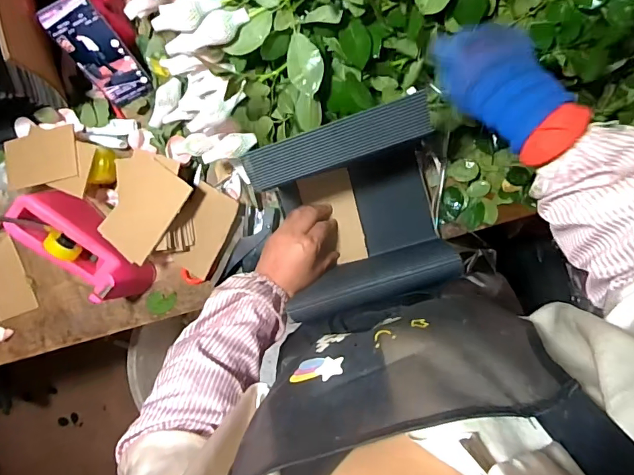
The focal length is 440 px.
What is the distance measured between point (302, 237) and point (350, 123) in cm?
16.8

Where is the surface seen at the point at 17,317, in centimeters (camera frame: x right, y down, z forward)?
(-52.5, 14.0, 76.1)

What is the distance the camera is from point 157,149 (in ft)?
2.25

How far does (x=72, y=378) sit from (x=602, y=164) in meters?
1.89

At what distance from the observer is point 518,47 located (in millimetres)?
429

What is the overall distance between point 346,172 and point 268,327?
0.25 m

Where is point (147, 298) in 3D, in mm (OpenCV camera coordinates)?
(-286, 103, 735)

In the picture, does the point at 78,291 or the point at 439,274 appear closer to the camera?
the point at 439,274

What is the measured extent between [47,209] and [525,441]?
0.66 m

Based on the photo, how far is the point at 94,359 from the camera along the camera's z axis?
67.90 inches

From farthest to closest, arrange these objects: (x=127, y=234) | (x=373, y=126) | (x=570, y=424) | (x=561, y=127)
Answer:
(x=127, y=234)
(x=373, y=126)
(x=561, y=127)
(x=570, y=424)

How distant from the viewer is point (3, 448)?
1899 mm

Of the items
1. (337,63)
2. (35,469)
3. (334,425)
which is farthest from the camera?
(35,469)

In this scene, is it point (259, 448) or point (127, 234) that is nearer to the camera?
point (259, 448)

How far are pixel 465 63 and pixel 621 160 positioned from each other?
0.17 meters

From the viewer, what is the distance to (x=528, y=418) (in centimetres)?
26.1

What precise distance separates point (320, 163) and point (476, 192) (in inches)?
10.97

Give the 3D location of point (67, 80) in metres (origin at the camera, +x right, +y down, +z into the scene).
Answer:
(-0.393, -0.248, 0.685)

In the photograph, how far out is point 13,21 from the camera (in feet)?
1.74

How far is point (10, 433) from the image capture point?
6.296ft

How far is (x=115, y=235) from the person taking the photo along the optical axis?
655 mm

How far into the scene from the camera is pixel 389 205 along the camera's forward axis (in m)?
0.67
